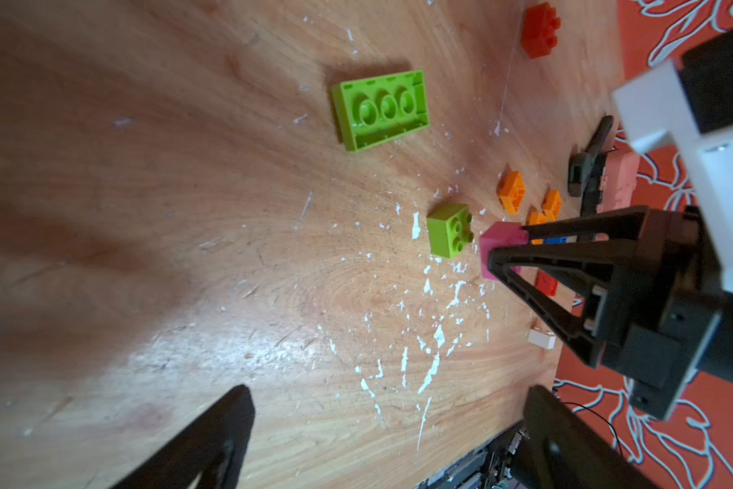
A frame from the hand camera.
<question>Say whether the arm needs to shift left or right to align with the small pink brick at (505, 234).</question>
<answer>Right</answer>
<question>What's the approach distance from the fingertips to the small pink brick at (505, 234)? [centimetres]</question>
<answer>11.7 centimetres</answer>
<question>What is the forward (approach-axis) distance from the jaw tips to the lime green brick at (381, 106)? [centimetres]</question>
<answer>11.1 centimetres</answer>
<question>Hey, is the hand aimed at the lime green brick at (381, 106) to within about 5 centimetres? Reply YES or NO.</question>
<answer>NO</answer>
